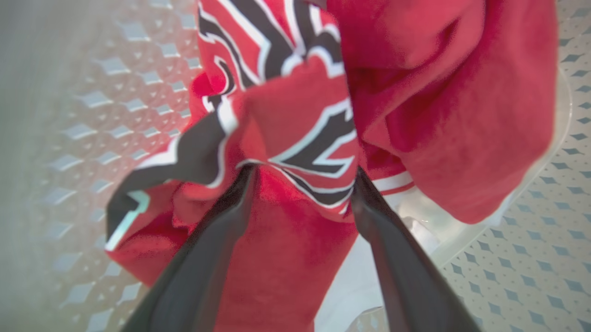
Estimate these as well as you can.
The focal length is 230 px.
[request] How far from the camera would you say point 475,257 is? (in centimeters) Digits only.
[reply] 16.9
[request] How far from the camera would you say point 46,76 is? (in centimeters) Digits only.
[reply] 6.1
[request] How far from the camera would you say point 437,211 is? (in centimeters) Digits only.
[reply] 17.8
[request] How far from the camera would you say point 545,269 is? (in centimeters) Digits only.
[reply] 13.0
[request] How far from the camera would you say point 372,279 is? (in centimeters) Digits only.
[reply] 18.8
